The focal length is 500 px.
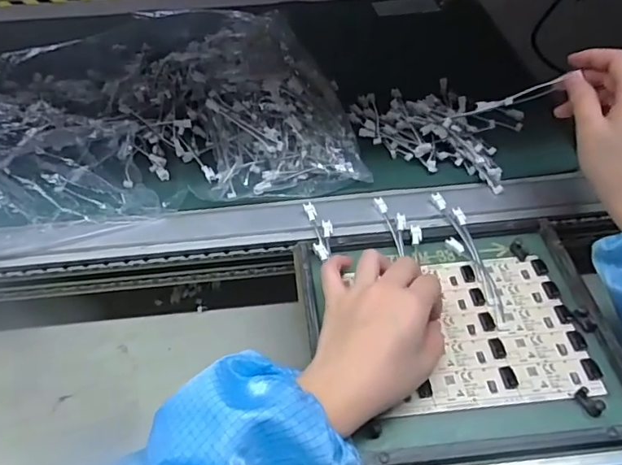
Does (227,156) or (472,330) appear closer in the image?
(472,330)

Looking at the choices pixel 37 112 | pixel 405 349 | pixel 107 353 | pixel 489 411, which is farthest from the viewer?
pixel 37 112

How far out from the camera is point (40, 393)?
493mm

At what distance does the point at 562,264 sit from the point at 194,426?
337 millimetres

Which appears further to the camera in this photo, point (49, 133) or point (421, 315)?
point (49, 133)

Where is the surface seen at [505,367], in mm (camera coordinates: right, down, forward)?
(149, 103, 392)

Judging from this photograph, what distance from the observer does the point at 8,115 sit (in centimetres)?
56.3

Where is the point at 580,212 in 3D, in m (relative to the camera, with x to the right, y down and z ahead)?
(0.251, -0.019, 0.474)

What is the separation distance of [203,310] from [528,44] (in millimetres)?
640

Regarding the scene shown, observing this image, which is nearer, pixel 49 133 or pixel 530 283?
pixel 530 283

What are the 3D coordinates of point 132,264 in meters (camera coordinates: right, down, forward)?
(-0.171, 0.031, 0.473)

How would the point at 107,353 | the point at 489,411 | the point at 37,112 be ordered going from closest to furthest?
1. the point at 489,411
2. the point at 107,353
3. the point at 37,112

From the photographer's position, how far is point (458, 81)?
1.982ft

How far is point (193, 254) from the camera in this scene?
0.475 m

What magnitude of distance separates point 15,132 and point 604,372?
0.605m

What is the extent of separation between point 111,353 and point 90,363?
0.022 metres

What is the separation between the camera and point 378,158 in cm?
53.7

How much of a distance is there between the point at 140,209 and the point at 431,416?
322 millimetres

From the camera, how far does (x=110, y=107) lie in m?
0.570

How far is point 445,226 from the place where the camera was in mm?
478

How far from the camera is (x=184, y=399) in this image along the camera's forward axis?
295 mm

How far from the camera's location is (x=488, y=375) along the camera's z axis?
1.279 ft

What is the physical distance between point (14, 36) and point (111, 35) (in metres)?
0.191
